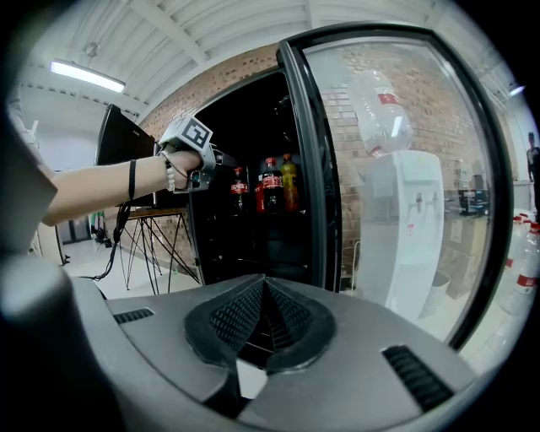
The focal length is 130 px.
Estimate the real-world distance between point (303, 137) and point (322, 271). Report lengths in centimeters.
Approximately 27.9 centimeters.
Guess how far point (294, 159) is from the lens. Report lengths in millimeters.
Point (294, 159) sits about 525 millimeters away.
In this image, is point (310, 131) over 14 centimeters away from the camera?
yes
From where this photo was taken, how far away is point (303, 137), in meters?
Roughly 0.228 meters from the viewpoint.
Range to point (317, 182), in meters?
That's 0.232 meters.
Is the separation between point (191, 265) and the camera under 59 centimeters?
no
